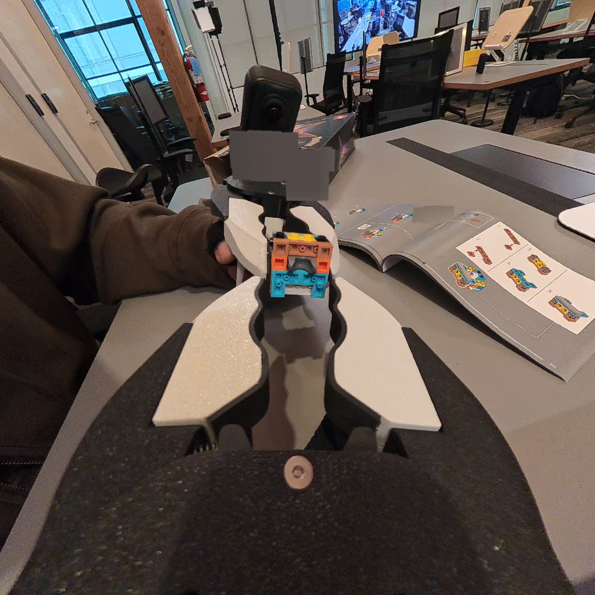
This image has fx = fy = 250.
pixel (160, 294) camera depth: 34.7 centimetres
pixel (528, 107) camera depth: 312.2 centimetres
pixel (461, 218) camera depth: 28.7 centimetres
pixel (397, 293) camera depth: 26.7 centimetres
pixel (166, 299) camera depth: 33.3 centimetres
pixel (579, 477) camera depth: 14.2 centimetres
